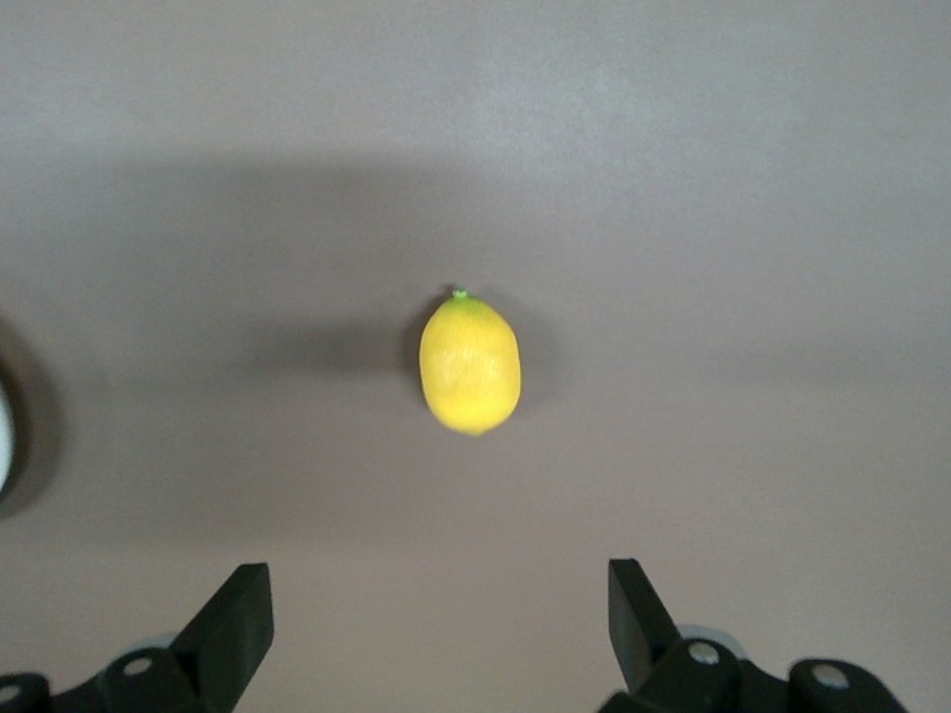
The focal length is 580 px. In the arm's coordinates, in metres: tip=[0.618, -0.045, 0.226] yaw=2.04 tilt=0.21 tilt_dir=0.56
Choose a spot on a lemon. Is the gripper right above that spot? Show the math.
Lemon: at (470, 367)
Spot straight below the gripper: (450, 365)
Gap right in the image: about 0.011 m
Gap up in the image: about -0.001 m
Image right, in the arm's axes = (cos(yaw), sin(yaw)) = (cos(2.04), sin(2.04)) = (-0.452, 0.892)
Image up, in the arm's axes = (-sin(yaw), cos(yaw)) = (-0.892, -0.452)
Move = gap right * image right + gap up * image up = 0.011 * (-0.452, 0.892) + (-0.001) * (-0.892, -0.452) = (-0.004, 0.010) m
New position = tip + move = (0.618, -0.045) + (-0.004, 0.010) = (0.614, -0.035) m
Distance to move = sqrt((-0.004)^2 + 0.010^2) = 0.011 m
Lined up (within 0.02 m)? 0.011 < 0.02, so yes
